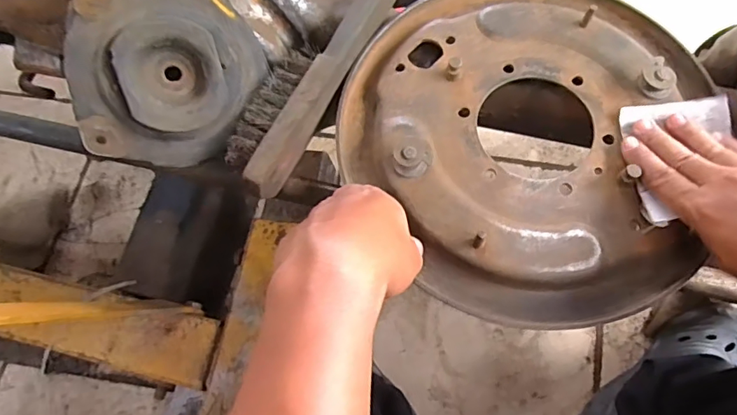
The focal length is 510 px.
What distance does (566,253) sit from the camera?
341mm

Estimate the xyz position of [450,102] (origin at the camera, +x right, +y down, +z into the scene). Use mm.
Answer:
(67, -84, 399)

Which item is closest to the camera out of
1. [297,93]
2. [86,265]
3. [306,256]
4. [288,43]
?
[306,256]

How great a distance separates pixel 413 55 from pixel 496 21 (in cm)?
7.7

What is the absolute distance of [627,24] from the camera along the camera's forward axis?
41.6cm

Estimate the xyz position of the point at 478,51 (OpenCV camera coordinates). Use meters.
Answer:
(0.093, -0.130, 0.411)

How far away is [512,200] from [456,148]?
2.33 inches

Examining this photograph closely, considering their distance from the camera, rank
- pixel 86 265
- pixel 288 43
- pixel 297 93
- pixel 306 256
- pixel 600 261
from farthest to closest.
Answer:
1. pixel 86 265
2. pixel 288 43
3. pixel 297 93
4. pixel 600 261
5. pixel 306 256

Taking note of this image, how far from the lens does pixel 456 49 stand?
16.33 inches

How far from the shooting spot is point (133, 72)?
377 mm

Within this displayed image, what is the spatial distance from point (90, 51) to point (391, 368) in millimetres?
498

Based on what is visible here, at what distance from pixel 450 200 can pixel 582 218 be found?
0.096 metres

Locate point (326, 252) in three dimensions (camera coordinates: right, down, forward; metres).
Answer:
(-0.018, 0.021, 0.242)

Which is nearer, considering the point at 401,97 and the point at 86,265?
the point at 401,97

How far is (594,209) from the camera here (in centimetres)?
35.3

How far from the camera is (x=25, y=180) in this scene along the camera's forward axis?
85.7 centimetres

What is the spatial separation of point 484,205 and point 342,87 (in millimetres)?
153

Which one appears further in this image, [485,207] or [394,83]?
[394,83]

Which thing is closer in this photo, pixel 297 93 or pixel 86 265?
pixel 297 93

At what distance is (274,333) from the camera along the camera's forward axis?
224mm

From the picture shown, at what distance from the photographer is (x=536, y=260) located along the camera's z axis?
34.2 centimetres

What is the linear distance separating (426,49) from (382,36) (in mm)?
40

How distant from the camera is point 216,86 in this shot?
39.6 cm
